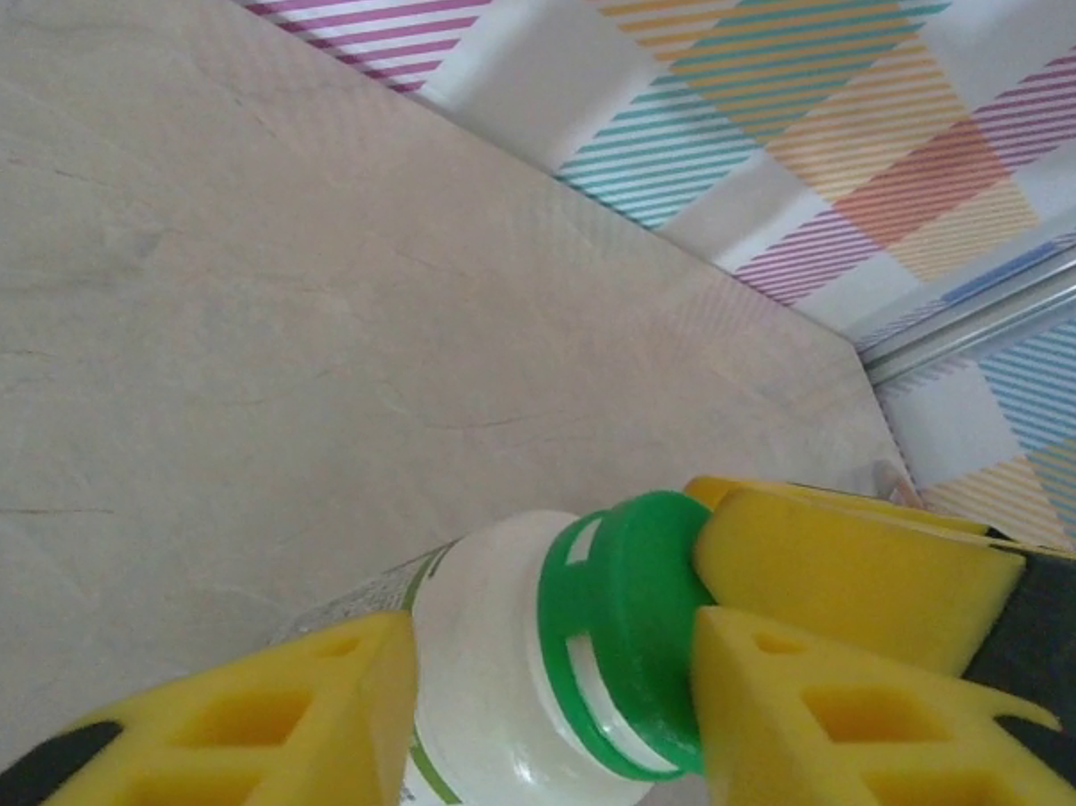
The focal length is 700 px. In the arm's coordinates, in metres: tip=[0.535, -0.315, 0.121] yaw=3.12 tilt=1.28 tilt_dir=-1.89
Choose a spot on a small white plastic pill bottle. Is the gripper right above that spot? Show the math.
Small white plastic pill bottle: pixel (488, 669)
Where the gripper would land: (547, 650)
Gap right in the picture ≈ 0.000 m
Gap up in the picture ≈ 0.001 m
Picture right, in the arm's axes = (cos(yaw), sin(yaw)) = (cos(3.12), sin(3.12)) = (-1.000, 0.022)
Picture up, in the arm's axes = (-sin(yaw), cos(yaw)) = (-0.022, -1.000)
Move = gap right × picture right + gap up × picture up = 0.000 × (-1.000, 0.022) + 0.001 × (-0.022, -1.000) = (0.000, -0.001) m
Goal = tip + move = (0.535, -0.315) + (0.000, -0.001) = (0.535, -0.316) m
Distance to move = √(0.000² + (-0.001)²) = 0.001 m
Lined up (within 0.02 m)? 0.001 < 0.02, so yes
